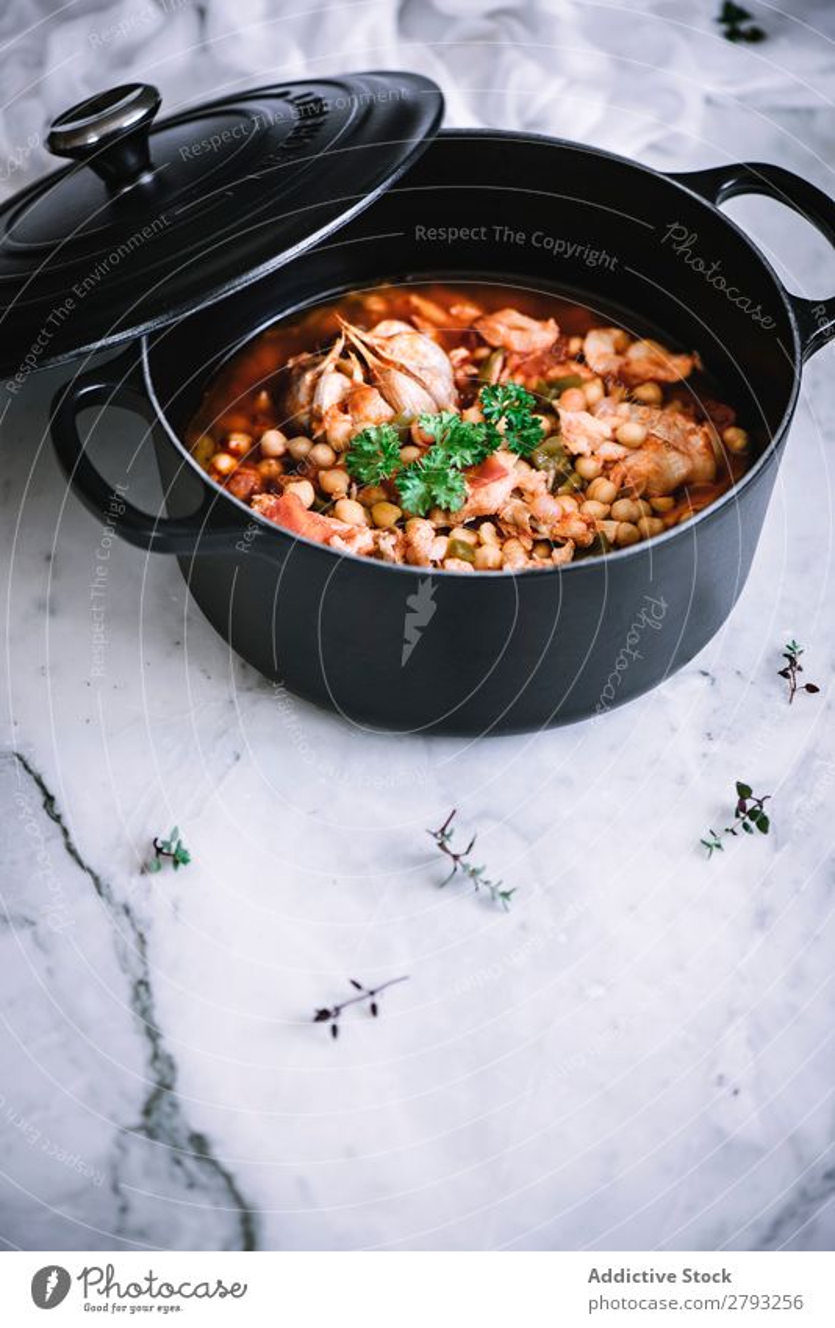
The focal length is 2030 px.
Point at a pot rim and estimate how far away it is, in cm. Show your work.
Position in the image: (585, 560)
Edge pixels: (205, 480), (796, 321)
Size in the image = √((796 - 205)² + (480 - 321)²) = 612 px
True size ≈ 21.7 cm
Depth = focal length · true size / size in the image = 2030 · 21.7 / 612 = 72.0 cm
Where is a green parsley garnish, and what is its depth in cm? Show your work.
Position in the image: (447, 448)
Edge pixels: (358, 480), (532, 415)
Size in the image = √((532 - 358)² + (480 - 415)²) = 186 px
True size ≈ 7.6 cm
Depth = focal length · true size / size in the image = 2030 · 7.6 / 186 = 82.9 cm
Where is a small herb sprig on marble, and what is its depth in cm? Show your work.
Position in the image: (469, 865)
Edge pixels: (437, 829), (508, 909)
Size in the image = √((508 - 437)² + (909 - 829)²) = 107 px
True size ≈ 4.1 cm
Depth = focal length · true size / size in the image = 2030 · 4.1 / 107 = 77.8 cm
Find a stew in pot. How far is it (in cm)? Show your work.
Position in the image: (468, 427)
Edge pixels: (196, 418), (749, 446)
Size in the image = √((749 - 196)² + (446 - 418)²) = 554 px
True size ≈ 23.4 cm
Depth = focal length · true size / size in the image = 2030 · 23.4 / 554 = 85.7 cm
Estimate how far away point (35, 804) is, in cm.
80.8
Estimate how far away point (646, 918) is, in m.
0.777
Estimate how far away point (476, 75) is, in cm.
104.6
